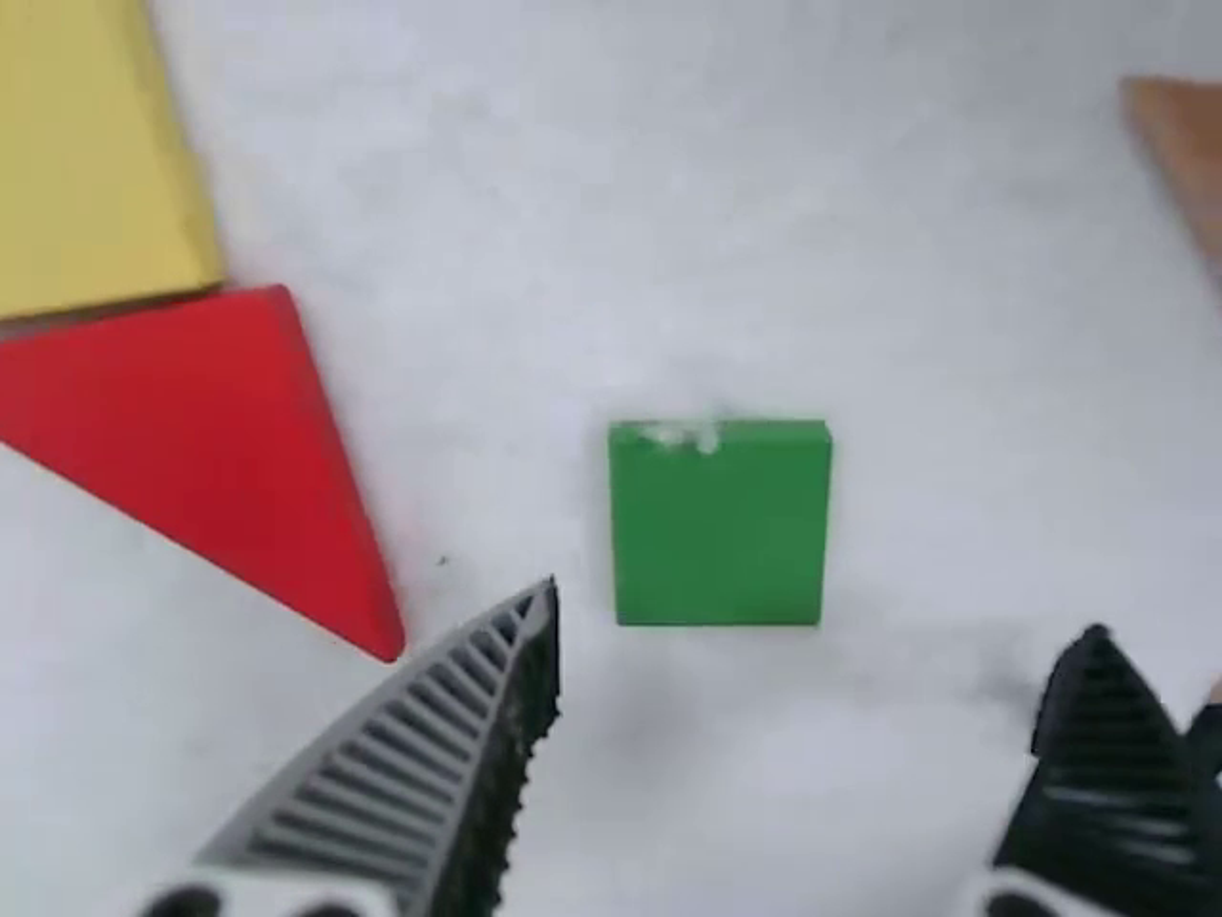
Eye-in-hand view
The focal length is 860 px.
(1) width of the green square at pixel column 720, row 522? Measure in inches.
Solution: 1.4 inches
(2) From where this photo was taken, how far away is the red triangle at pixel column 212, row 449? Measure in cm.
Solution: 14.2 centimetres
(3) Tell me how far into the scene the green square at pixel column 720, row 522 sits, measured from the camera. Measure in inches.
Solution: 5.5 inches
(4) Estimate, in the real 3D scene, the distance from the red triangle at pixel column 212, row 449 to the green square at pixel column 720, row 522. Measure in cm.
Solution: 8.4 centimetres
